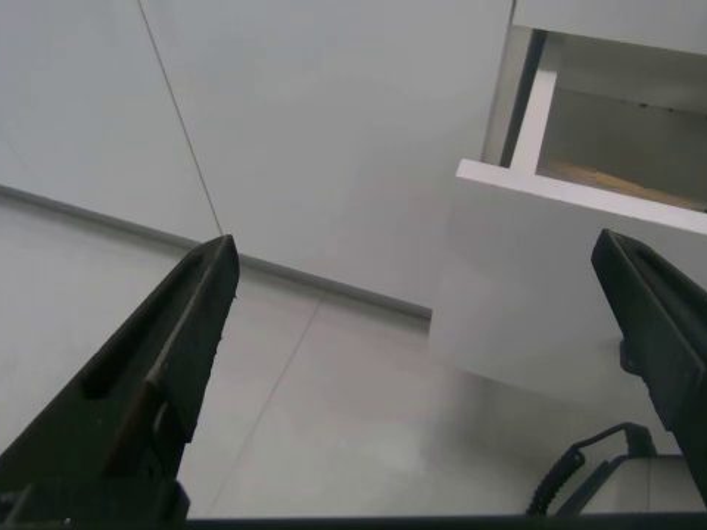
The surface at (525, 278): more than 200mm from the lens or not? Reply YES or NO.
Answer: YES
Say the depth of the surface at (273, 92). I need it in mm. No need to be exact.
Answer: Around 547mm
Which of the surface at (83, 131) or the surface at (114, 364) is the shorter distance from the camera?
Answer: The surface at (114, 364)
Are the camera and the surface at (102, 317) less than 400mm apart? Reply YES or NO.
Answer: NO
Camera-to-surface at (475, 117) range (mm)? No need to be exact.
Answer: Around 478mm
